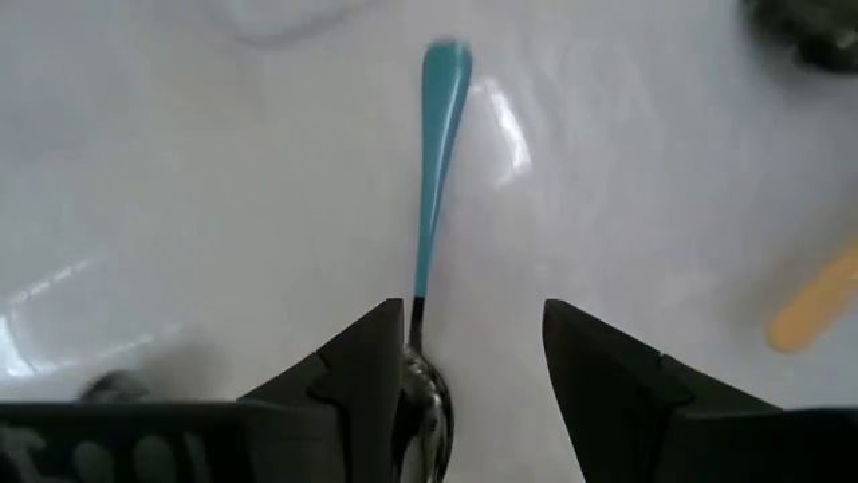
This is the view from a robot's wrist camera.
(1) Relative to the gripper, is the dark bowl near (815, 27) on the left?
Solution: No.
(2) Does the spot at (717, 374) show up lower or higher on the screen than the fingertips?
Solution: Lower.
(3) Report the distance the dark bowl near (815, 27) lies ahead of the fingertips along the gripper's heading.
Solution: Approximately 10.1 cm.
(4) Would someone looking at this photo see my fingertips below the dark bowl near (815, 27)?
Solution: Yes.
